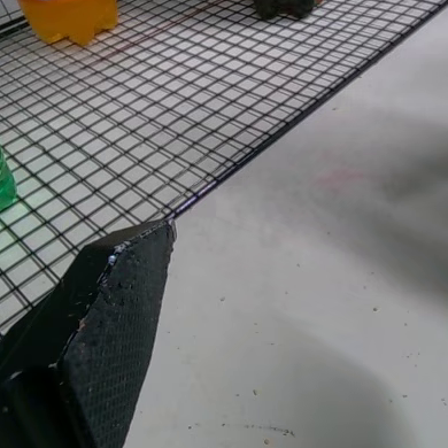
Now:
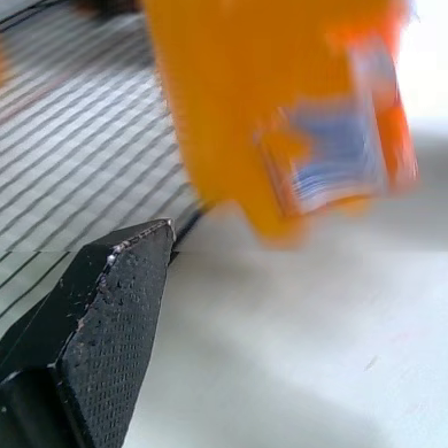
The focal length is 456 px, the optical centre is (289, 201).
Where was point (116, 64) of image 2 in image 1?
[216, 18]
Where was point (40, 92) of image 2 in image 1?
[147, 35]
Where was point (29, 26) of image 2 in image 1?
out of view
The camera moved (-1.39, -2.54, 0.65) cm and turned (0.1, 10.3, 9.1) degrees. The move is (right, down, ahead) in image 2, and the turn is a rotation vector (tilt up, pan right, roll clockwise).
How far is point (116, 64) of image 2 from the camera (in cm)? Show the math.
In image 1: (216, 18)
Lens distortion: small
Corrected for the turn = (216, 18) rotated by (-0.1, -10.3, -9.1) degrees = (99, 31)
Disparity in y = 31 - 64 = -33 px
Pixels from centre = 31 - 201 = -170 px
Depth = (focal length * move down - pixels from centre * move ahead) / disparity = (456 * (-2.54) - (-170) * 0.65) / (-33) = (-1158.24 - (-110.5)) / (-33) = -1047.74 / (-33) = 31.7 cm
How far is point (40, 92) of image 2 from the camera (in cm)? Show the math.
In image 1: (147, 35)
Lens distortion: small
Corrected for the turn = (147, 35) rotated by (-0.1, -10.3, -9.1) degrees = (24, 56)
Disparity in y = 56 - 92 = -36 px
Pixels from centre = 56 - 201 = -145 px
Depth = (focal length * move down - pixels from centre * move ahead) / disparity = (456 * (-2.54) - (-145) * 0.65) / (-36) = (-1158.24 - (-94.25)) / (-36) = -1063.99 / (-36) = 29.6 cm
